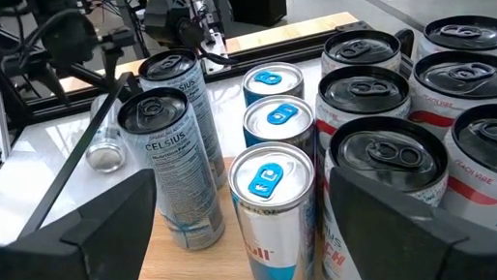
### If the robot grabbed at the view's centre and missed the dark-topped can @ (x=460, y=80), on which side of the dark-topped can @ (x=460, y=80) did that attempt land, left or right?
1: left 2: right
1

### If you pan a magnifier upward starting at the photo's bottom edge, which of the dark-topped can @ (x=460, y=80) or the silver can @ (x=271, y=172) does it pass over first?
1: the dark-topped can 2: the silver can
2

### Which should a helper touch first if told to work through the objects from left to right in this photo, the silver can @ (x=271, y=172) or the black-topped can @ (x=357, y=47)?
1: the black-topped can 2: the silver can
2

### If a reach ended at the black-topped can @ (x=357, y=47) instead of the silver can @ (x=271, y=172), which way must the arm go to fix it, left or right?
1: right 2: left
2

